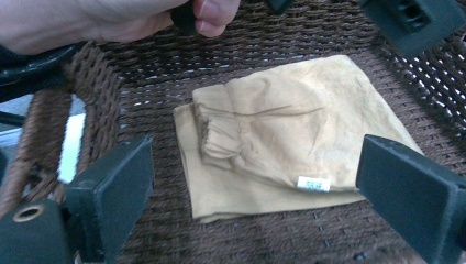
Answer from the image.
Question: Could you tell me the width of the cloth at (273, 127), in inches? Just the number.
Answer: 8.7

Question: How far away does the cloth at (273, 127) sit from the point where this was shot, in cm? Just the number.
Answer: 24.7

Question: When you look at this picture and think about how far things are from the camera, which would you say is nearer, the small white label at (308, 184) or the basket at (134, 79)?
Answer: small white label

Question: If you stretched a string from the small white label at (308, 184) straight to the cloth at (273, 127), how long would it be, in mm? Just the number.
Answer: 74

